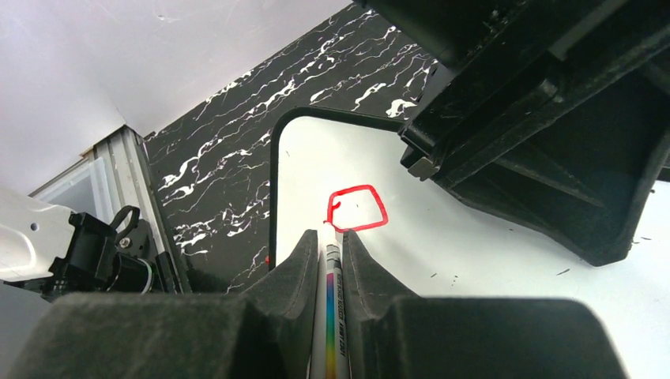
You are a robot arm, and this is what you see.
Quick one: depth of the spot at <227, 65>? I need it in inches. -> The spot at <227, 65> sits about 24.0 inches away.
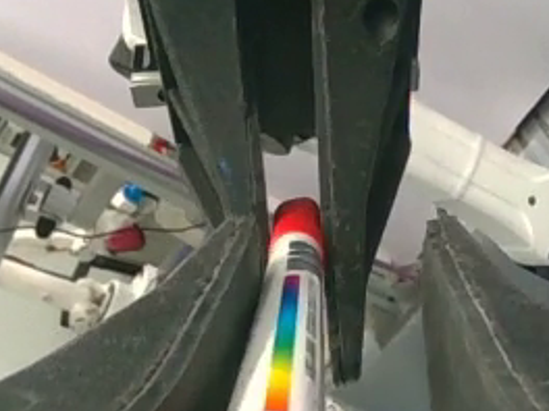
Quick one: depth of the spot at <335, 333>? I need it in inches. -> The spot at <335, 333> sits about 7.8 inches away.
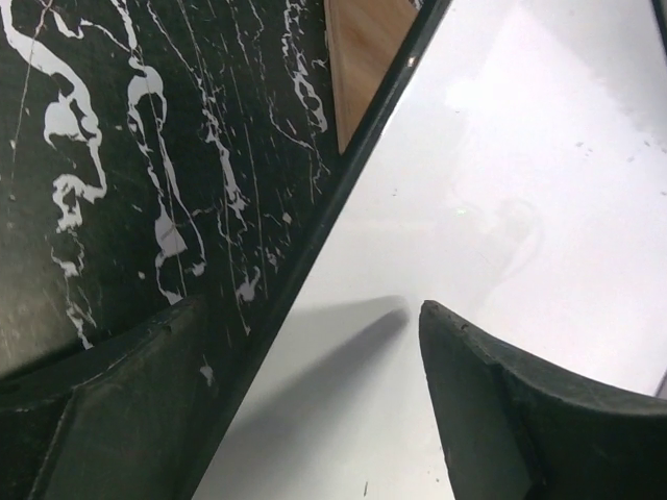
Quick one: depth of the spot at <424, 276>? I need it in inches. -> The spot at <424, 276> sits about 5.9 inches away.
